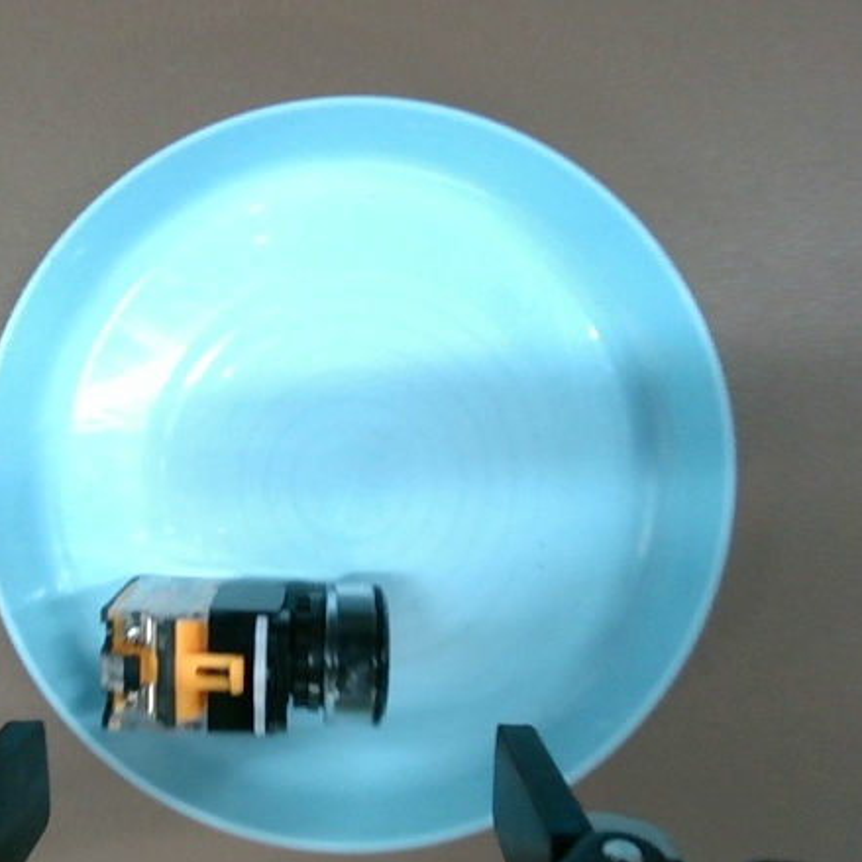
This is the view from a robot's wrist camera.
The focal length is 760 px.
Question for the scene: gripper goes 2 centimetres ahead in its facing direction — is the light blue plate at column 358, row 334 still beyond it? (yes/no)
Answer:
Yes
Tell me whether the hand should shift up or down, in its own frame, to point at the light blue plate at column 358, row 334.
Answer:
Up
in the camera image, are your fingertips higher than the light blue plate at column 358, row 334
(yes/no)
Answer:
No
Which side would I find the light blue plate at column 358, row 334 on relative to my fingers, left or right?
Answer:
right
